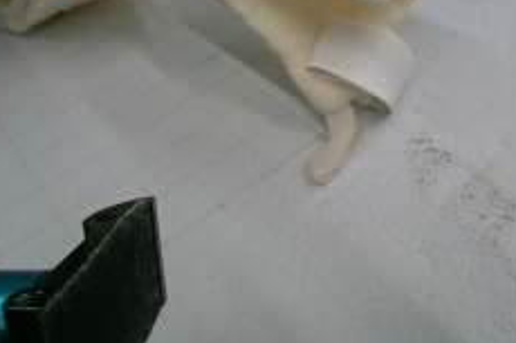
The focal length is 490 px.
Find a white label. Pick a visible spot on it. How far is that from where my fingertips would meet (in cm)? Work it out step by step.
Where the fingertips would meet: pixel (342, 241), depth ≈ 11.2 cm
White label: pixel (366, 63), depth ≈ 18.4 cm
Ahead = object depth − fingertip depth = 18.4 − 11.2 = 7.2 cm
Right of the fingertips ≈ 1.5 cm
Down from the fingertips ≈ -6.2 cm
Total distance = √(ahead² + right² + down²) = √(7.2² + 1.5² + (-6.2)²) = 9.6 cm
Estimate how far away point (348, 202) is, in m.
0.17
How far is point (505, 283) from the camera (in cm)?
14.5
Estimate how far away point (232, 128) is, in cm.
20.1
